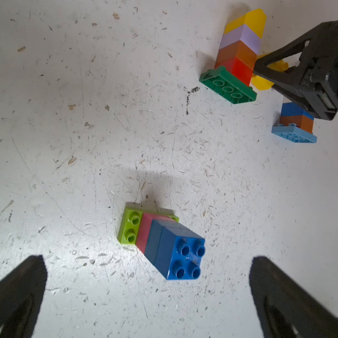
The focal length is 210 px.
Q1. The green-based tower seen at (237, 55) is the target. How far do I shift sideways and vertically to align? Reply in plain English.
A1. 9.9 centimetres to the right and 6.8 centimetres up should do it.

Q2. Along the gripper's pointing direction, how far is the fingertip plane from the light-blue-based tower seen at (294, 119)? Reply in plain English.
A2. Around 22.8 centimetres forward.

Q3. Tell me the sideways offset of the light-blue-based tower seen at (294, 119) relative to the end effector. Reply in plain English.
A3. 21.2 centimetres to the right, approximately.

